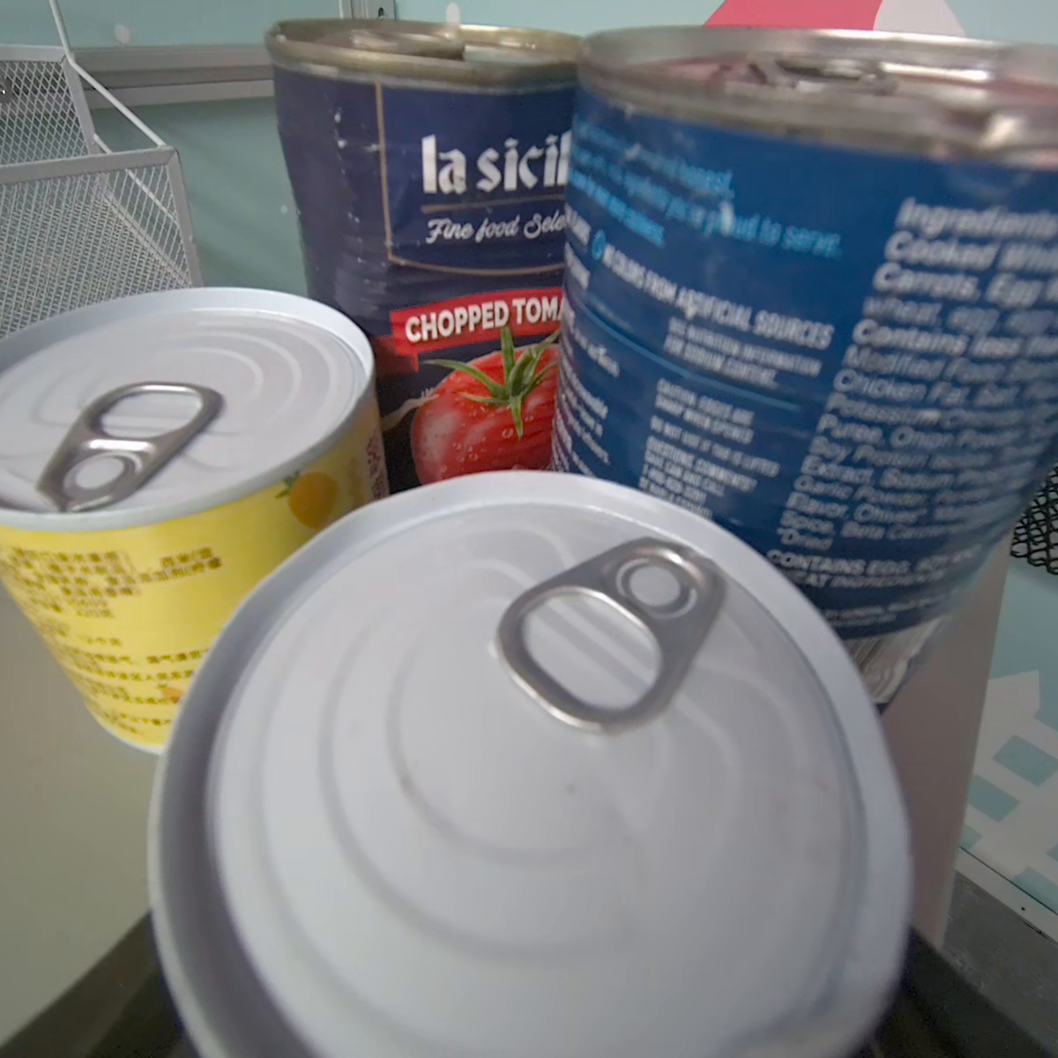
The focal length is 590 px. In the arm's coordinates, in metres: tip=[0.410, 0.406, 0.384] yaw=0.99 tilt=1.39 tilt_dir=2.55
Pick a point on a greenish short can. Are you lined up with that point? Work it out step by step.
Greenish short can: pixel (532, 778)
Spot straight below the gripper: (515, 843)
Offset right in the picture ≈ 0.000 m
Offset up in the picture ≈ -0.013 m, ignoring height (the point only appears above the landing spot because of the viewpoint)
Picture right, in the arm's axes = (cos(yaw), sin(yaw)) = (cos(0.99), sin(0.99)) = (0.549, 0.836)
Picture up, in the arm's axes = (-sin(yaw), cos(yaw)) = (-0.836, 0.549)
Move = offset right × picture right + offset up × picture up = 0.000 × (0.549, 0.836) + (-0.013) × (-0.836, 0.549) = (0.011, -0.007) m
Target = tip + move = (0.410, 0.406) + (0.011, -0.007) = (0.421, 0.399) m
Distance to move = √(0.011² + (-0.007)²) = 0.013 m
Lined up (within 0.02 m)? 0.013 < 0.02, so yes
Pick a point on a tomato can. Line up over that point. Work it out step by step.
Tomato can: pixel (422, 230)
Spot straight below the gripper: (515, 843)
Offset right in the picture ≈ -0.021 m
Offset up in the picture ≈ 0.078 m
Picture right, in the arm's axes = (cos(yaw), sin(yaw)) = (cos(0.99), sin(0.99)) = (0.549, 0.836)
Picture up, in the arm's axes = (-sin(yaw), cos(yaw)) = (-0.836, 0.549)
Move = offset right × picture right + offset up × picture up = -0.021 × (0.549, 0.836) + 0.078 × (-0.836, 0.549) = (-0.077, 0.025) m
Target = tip + move = (0.410, 0.406) + (-0.077, 0.025) = (0.333, 0.431) m
Distance to move = √((-0.077)² + 0.025²) = 0.081 m
Lined up before the move (within 0.02 m)? 0.081 ≥ 0.02, so no
